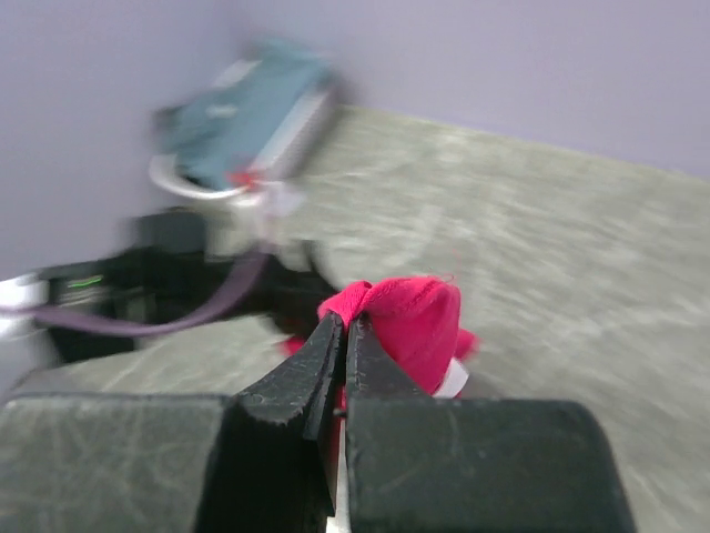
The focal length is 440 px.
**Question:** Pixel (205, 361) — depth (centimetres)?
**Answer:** Maybe 68.5 cm.

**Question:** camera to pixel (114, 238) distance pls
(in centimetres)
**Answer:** Estimated at 80.9 cm.

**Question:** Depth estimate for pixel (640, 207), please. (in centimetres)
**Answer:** I'd estimate 60.1 cm.

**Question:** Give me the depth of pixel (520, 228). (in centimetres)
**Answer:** 64.0 cm.

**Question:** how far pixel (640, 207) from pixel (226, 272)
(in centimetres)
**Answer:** 55.8 cm

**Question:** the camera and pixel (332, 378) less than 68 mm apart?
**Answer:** No

